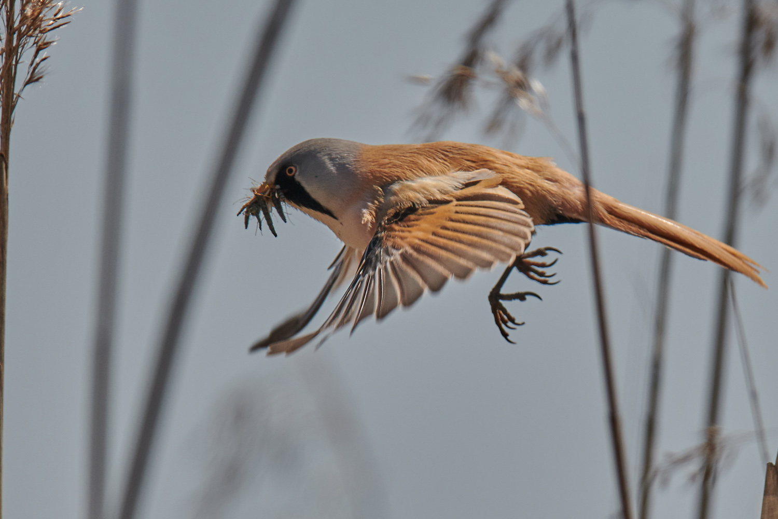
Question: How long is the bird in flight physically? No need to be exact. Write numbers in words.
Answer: Fifteen centimetres.

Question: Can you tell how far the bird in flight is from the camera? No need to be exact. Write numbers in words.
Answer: Thirty-two centimetres.

